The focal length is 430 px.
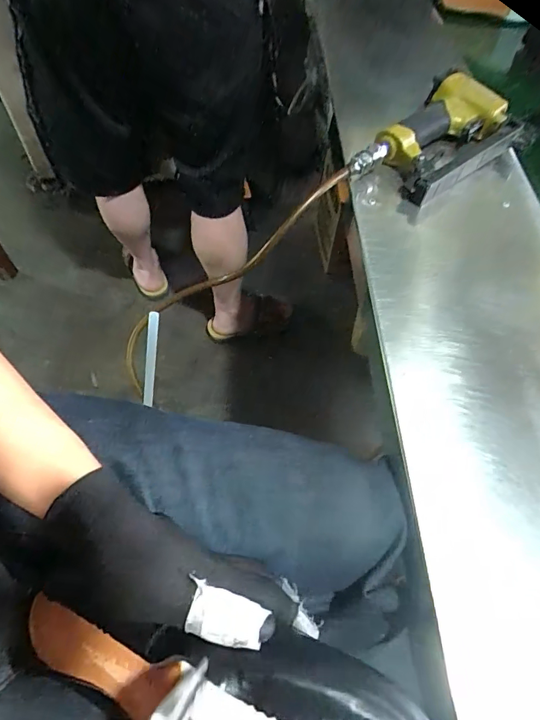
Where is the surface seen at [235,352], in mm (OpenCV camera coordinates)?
(-101, -24, 1269)

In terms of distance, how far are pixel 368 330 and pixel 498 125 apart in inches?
27.74

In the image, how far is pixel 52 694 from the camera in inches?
11.24

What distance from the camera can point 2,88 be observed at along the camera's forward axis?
104.2cm

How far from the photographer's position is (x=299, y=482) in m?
0.334

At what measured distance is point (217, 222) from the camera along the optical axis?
0.890 m

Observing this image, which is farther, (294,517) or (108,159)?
(108,159)

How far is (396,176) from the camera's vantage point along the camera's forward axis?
1.727 ft

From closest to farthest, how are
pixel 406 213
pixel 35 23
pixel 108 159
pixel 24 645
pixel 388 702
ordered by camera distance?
pixel 388 702
pixel 24 645
pixel 406 213
pixel 35 23
pixel 108 159

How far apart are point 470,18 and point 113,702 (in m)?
1.232

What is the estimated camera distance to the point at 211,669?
221 mm

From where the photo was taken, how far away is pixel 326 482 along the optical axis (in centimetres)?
33.5

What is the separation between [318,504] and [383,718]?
13.7cm

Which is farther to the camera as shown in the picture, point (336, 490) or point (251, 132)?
point (251, 132)

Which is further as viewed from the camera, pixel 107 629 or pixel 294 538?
pixel 294 538

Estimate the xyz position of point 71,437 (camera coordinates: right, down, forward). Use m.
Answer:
(-0.128, 0.050, 0.276)

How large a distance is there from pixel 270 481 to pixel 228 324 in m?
0.904

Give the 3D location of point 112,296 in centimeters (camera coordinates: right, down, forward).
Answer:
(-47.5, -19.0, 128.9)

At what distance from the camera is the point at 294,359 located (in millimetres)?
1293

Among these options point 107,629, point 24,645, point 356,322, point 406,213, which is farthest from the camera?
point 356,322

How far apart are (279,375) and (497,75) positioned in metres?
0.931

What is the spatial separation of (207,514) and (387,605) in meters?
0.153

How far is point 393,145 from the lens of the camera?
52.3 centimetres
